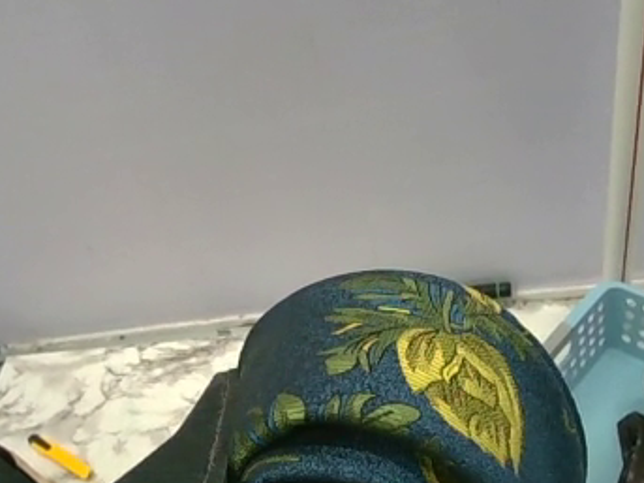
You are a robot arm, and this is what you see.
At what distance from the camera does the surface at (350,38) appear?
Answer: Roughly 606 mm.
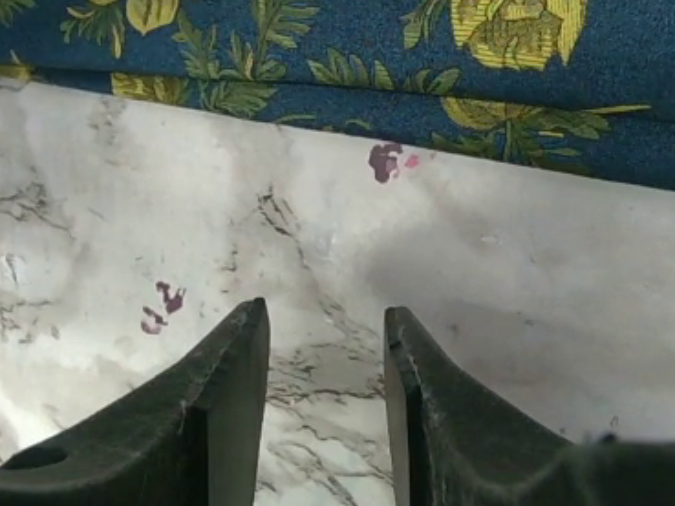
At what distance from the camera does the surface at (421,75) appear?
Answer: Roughly 135 mm.
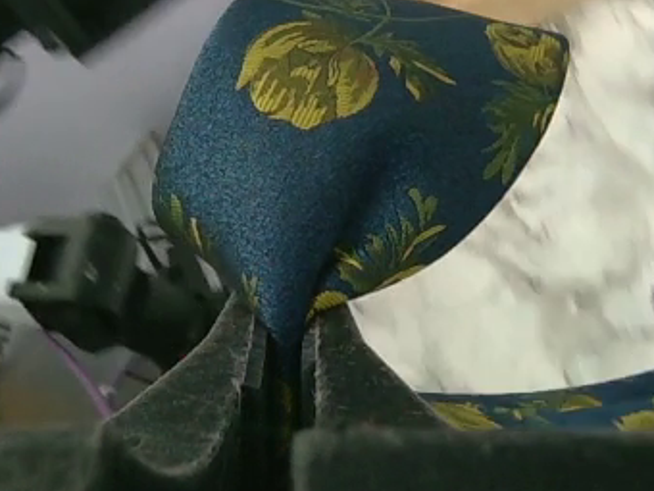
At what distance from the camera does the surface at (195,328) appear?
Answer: Roughly 609 mm.
